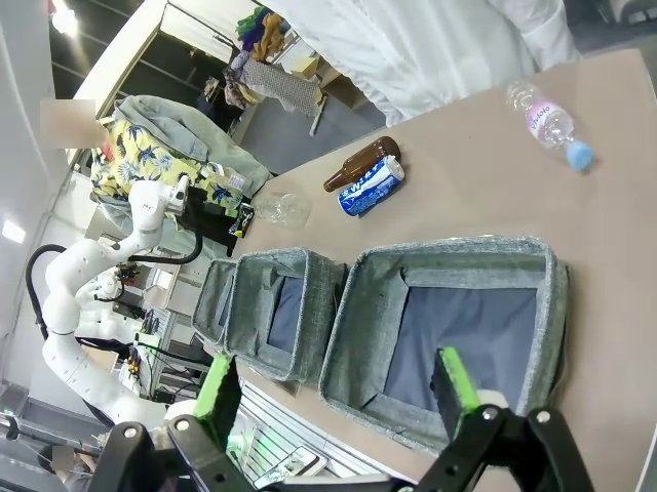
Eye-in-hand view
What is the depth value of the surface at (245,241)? It's roughly 46.2 inches from the lens.
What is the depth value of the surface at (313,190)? It's roughly 35.9 inches from the lens.
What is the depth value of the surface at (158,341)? It's roughly 90.2 inches from the lens.
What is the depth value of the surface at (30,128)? It's roughly 106.9 inches from the lens.
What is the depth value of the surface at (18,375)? It's roughly 169.7 inches from the lens.
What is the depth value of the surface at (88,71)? It's roughly 182.9 inches from the lens.
